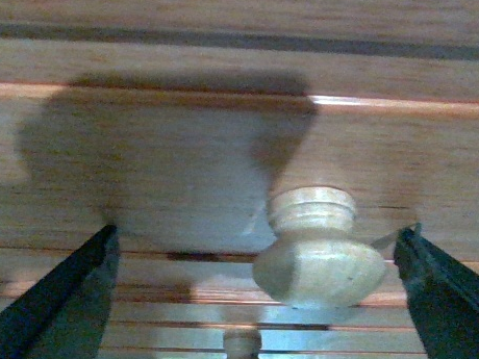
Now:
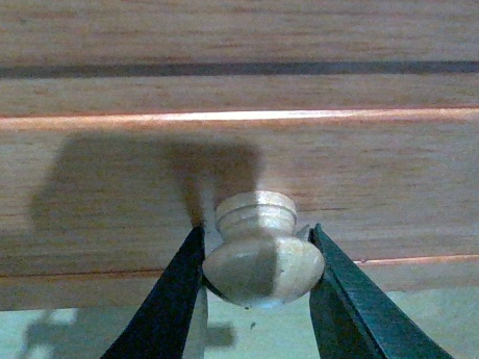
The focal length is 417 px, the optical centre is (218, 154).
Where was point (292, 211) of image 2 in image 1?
moved
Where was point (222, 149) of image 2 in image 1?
moved
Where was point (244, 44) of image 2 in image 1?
moved
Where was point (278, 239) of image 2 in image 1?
moved
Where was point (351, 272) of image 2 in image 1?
on the gripper
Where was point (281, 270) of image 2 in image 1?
moved
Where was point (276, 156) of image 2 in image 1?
moved
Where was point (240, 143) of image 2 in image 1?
moved
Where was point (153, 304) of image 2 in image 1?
on the gripper
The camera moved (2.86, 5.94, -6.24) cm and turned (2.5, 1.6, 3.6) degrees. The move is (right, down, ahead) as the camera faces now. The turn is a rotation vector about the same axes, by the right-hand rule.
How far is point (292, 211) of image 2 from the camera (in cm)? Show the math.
In image 1: it moved, so can't triangulate
Depth by eye ≈ 8.4 cm
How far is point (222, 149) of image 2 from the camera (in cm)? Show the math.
In image 1: it moved, so can't triangulate
Depth by eye ≈ 7.0 cm
